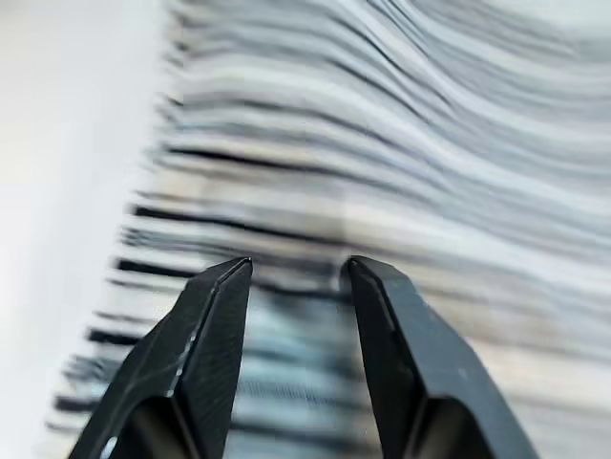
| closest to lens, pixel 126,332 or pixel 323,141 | pixel 126,332 |
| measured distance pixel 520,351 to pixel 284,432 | 0.084 meters |
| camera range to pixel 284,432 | 0.084 meters |
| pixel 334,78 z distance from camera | 0.126 meters |
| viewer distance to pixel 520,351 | 0.099 meters |
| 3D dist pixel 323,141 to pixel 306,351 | 0.080 meters |
